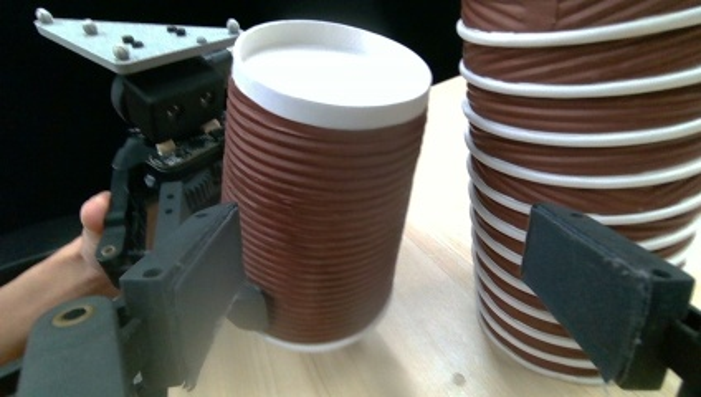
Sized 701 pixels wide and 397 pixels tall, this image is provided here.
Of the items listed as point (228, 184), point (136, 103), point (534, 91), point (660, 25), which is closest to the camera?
point (660, 25)

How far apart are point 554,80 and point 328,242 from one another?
0.285ft

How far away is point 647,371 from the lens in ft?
0.218

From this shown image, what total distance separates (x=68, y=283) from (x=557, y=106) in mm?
277

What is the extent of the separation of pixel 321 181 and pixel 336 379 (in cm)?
13.6

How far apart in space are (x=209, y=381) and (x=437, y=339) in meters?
0.138

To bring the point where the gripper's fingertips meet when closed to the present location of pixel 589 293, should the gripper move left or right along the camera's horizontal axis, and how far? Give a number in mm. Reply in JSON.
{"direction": "right", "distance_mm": 42}

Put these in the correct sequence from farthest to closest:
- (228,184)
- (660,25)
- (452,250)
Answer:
(452,250)
(228,184)
(660,25)

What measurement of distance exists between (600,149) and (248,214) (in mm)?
115

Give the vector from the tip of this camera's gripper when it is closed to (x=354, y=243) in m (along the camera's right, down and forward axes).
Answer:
(-0.007, 0.010, 0.019)

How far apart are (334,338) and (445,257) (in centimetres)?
13.1

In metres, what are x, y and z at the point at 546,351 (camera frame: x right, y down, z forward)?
(0.091, 0.071, 0.165)

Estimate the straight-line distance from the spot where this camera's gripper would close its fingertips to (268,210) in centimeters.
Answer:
3.7

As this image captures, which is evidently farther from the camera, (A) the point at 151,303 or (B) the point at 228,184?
(B) the point at 228,184

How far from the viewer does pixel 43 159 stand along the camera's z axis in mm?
486

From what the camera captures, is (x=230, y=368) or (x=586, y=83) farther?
(x=230, y=368)

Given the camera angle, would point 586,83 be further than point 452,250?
No

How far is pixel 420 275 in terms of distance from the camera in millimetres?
251

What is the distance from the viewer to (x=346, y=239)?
128mm

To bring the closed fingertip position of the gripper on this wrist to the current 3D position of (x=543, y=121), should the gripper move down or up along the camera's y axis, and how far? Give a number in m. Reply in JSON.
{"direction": "up", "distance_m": 0.031}

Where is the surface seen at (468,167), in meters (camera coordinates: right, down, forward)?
(0.054, -0.014, 0.165)

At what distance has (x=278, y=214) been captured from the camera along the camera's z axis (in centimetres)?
12.1

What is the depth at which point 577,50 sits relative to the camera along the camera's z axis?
98 millimetres

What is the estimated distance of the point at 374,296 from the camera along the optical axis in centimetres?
15.4

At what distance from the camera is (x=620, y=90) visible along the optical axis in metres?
0.096

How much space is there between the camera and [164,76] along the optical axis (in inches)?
6.66

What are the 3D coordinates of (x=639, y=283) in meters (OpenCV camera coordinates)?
(0.051, 0.015, 0.063)
